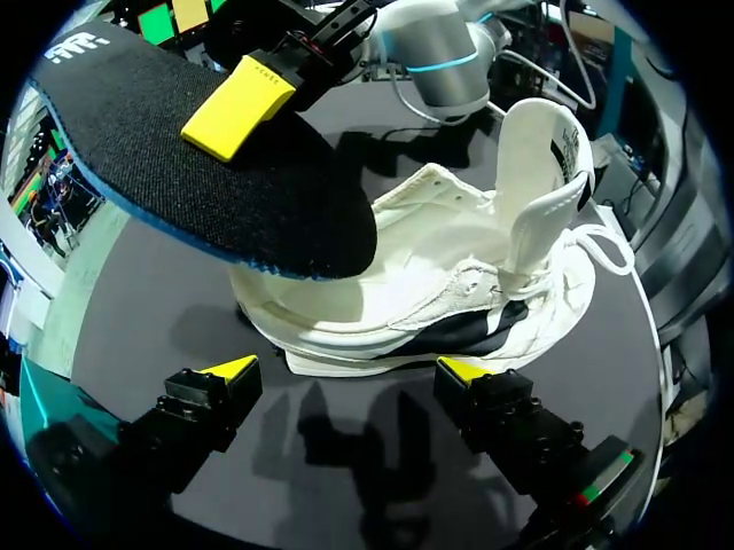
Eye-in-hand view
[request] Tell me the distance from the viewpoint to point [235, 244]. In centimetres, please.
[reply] 6.3
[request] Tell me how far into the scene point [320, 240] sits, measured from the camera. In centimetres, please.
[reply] 8.9
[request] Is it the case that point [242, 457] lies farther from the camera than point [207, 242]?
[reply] yes
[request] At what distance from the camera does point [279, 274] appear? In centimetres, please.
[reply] 7.5
